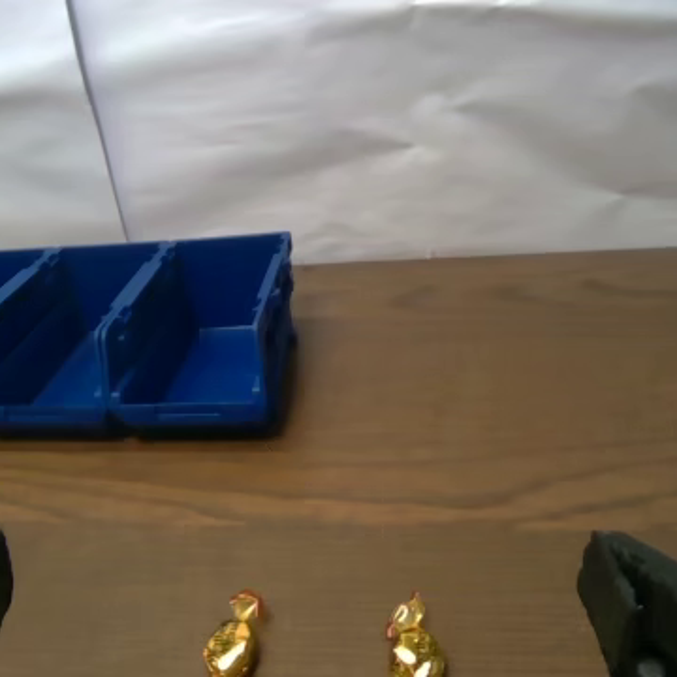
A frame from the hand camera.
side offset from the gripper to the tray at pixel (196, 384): 0.082 m to the left.
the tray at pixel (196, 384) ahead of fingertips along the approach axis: 0.304 m.
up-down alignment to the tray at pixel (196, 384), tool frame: 0.163 m down.
